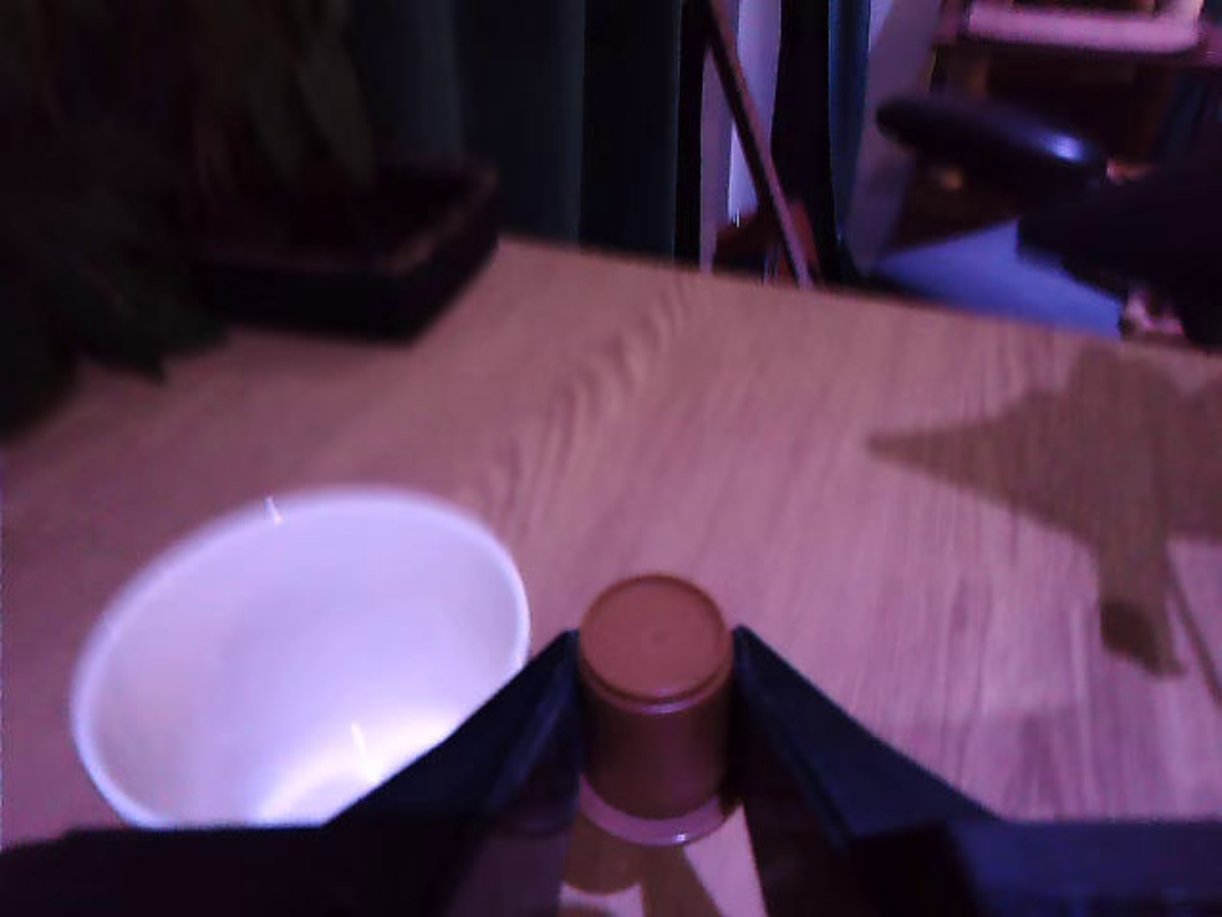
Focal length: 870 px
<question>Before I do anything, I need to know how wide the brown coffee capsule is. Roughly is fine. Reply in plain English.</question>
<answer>Measured across, the brown coffee capsule comes to 18 mm.</answer>
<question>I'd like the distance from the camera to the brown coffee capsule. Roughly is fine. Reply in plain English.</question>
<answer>The camera's distance to the brown coffee capsule comes out to 108 mm.</answer>
